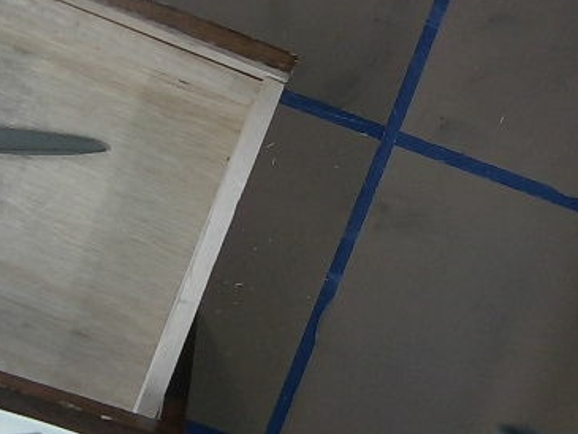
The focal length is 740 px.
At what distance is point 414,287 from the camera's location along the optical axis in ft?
1.705

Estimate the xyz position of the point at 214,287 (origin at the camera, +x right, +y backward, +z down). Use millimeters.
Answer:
(-51, -507, 48)

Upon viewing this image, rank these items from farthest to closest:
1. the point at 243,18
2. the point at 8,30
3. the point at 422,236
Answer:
the point at 422,236
the point at 243,18
the point at 8,30

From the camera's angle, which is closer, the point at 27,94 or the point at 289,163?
the point at 27,94

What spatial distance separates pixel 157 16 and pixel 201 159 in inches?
3.52

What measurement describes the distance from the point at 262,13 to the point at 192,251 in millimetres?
190

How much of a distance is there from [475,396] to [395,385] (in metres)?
0.057

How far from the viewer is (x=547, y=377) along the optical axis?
0.537m

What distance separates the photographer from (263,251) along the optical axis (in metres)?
0.507

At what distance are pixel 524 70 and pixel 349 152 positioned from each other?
128mm

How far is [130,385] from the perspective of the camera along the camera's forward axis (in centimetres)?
37.8

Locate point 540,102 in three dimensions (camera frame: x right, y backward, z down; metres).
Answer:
(0.167, -0.510, -0.077)

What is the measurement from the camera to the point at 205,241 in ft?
1.083

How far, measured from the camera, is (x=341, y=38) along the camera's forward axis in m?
0.491

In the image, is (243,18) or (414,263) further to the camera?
(414,263)

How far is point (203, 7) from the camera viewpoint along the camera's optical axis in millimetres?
480

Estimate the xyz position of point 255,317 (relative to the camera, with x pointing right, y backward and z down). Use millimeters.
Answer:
(-23, -512, 69)

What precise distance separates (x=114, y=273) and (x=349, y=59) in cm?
22.2

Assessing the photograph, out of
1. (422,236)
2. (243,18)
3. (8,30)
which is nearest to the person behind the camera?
(8,30)

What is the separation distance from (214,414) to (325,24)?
0.278m

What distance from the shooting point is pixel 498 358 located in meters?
0.532

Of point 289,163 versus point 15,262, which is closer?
point 15,262

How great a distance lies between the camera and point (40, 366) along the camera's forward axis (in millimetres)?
372
